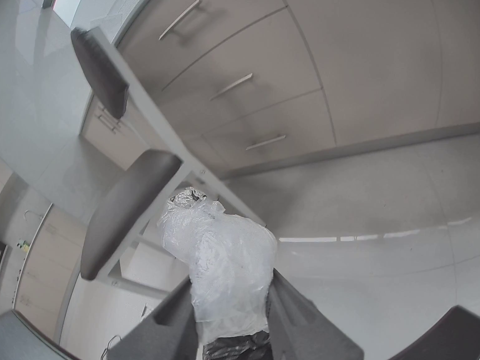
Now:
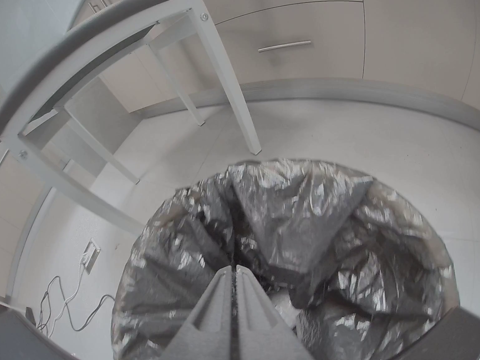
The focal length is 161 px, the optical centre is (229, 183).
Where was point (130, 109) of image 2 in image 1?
hidden
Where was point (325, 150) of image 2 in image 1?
[313, 218]
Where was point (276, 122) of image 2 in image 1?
[274, 195]
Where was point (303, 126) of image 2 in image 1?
[295, 197]
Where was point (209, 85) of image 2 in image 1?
[215, 171]
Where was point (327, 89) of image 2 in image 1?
[310, 155]
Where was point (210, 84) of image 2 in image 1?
[215, 170]
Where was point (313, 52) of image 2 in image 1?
[290, 138]
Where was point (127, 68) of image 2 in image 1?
hidden
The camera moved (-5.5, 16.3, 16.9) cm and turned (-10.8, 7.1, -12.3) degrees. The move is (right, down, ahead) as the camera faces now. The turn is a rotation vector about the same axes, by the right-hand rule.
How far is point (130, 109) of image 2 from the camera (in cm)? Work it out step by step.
Match in image 1: hidden, so can't triangulate
Estimated depth ≈ 89.1 cm
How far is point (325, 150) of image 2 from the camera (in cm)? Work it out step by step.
Match in image 1: (313, 218)
Lens distortion: too large to triangulate
Estimated depth ≈ 38.8 cm
